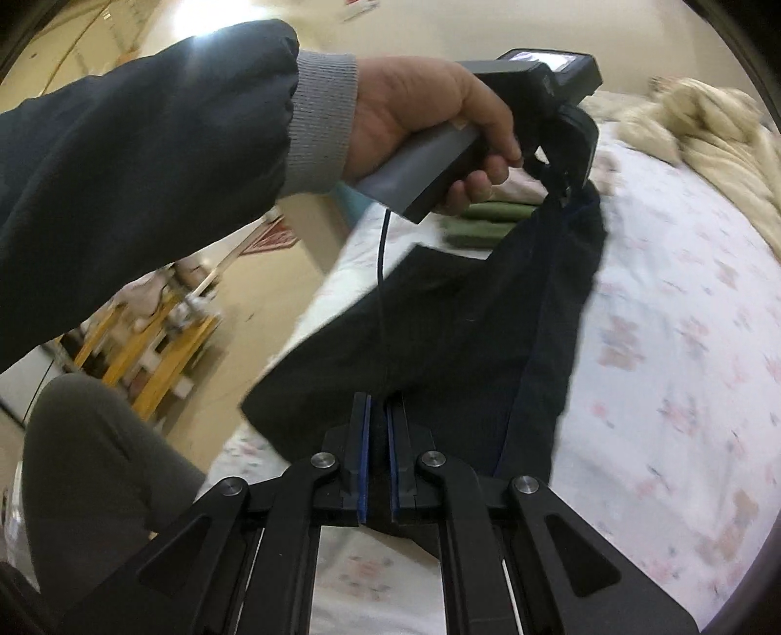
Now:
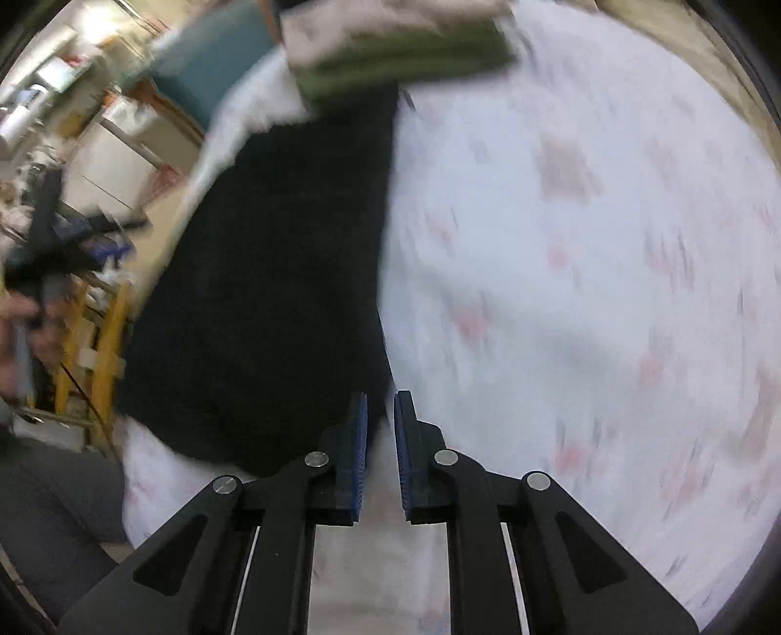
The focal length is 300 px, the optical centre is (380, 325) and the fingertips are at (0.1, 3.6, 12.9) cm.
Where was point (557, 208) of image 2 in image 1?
[608, 370]
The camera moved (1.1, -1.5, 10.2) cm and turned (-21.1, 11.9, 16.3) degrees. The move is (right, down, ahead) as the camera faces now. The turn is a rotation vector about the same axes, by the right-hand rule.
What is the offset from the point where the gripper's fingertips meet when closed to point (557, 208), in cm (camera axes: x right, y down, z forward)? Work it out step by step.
Same point in image 1: (608, 370)
Lens distortion: too large to triangulate
Depth by eye ≈ 17.7 cm
Right of the camera ≈ 12.8 cm
Down from the camera ≈ -8.4 cm
Offset = (right, down, depth) - fingertips = (12.8, -8.4, 17.7) - (0.1, 3.6, 12.9) = (12.7, -12.0, 4.8) cm
Is that point where the fingertips would close? no
